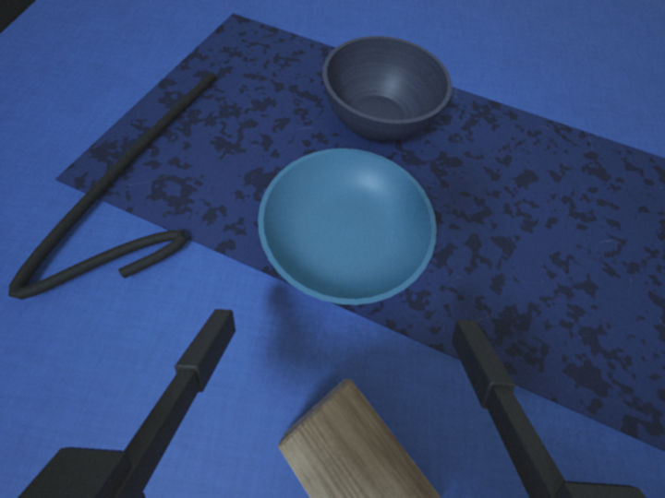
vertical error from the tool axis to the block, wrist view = Down by 3.9 cm
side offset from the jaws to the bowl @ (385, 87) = Right by 3.1 cm
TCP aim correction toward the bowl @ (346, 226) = Right by 0.1 cm and up by 2.0 cm
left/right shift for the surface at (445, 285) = Right by 6.4 cm
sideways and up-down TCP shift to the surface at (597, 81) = Right by 23.9 cm and up by 11.8 cm
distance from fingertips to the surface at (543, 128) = 25.0 cm
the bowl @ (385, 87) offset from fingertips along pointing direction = 17.4 cm
